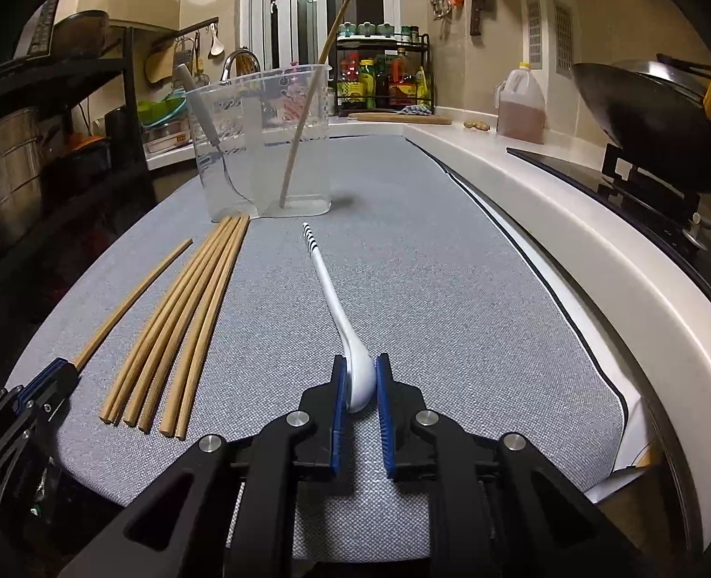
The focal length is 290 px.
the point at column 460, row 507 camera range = 4.4 centimeters
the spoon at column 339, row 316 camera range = 15.5 centimeters
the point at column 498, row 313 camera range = 15.8 centimeters
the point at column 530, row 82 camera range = 52.1 centimeters
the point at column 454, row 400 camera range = 11.5 centimeters
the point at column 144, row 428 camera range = 9.7 centimeters
